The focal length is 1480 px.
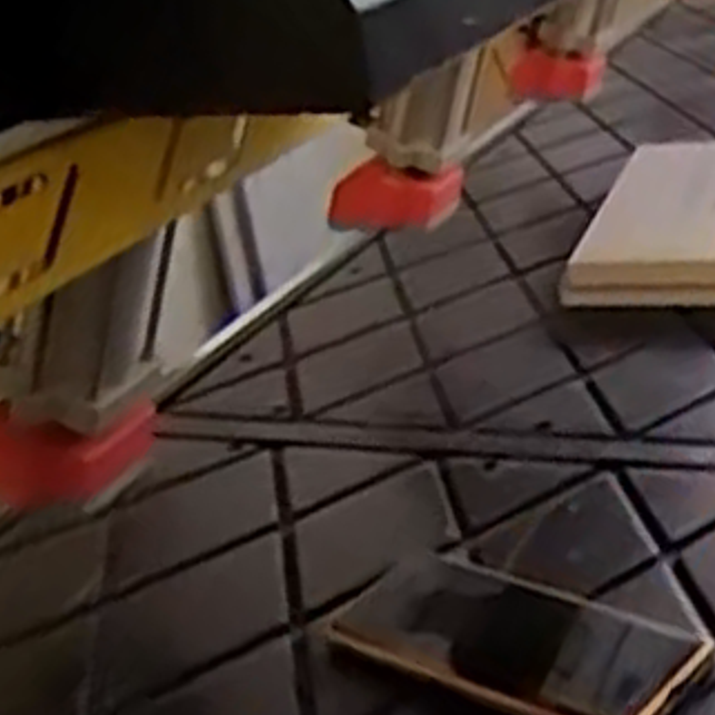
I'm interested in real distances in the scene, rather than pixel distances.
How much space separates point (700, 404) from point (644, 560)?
184 millimetres

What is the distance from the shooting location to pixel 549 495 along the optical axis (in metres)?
0.80

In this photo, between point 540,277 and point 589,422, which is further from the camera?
point 540,277

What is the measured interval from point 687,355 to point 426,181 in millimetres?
244

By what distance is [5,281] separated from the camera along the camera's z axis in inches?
18.46

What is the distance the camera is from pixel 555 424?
2.908 ft

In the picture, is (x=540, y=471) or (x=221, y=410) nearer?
(x=540, y=471)

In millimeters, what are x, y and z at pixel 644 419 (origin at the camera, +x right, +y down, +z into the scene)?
(172, 38, 882)

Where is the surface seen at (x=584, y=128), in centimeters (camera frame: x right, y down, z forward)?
(24.9, -25.1, 159.9)

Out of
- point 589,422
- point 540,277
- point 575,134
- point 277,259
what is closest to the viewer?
point 589,422

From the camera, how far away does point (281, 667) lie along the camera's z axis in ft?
2.25

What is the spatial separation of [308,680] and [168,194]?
0.778ft

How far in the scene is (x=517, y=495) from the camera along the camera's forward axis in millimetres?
812

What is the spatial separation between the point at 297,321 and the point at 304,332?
20mm

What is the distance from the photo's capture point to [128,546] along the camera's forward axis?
31.88 inches

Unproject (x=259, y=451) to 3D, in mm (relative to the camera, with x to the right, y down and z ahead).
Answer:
(-57, 54, 899)

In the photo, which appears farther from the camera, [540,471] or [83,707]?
[540,471]

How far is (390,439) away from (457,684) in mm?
266

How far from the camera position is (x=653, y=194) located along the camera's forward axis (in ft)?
3.83

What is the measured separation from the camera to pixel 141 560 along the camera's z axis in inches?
31.40

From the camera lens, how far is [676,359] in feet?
3.07

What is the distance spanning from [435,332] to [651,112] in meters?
0.81

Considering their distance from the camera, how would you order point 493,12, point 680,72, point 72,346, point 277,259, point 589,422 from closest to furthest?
point 493,12 → point 72,346 → point 589,422 → point 277,259 → point 680,72
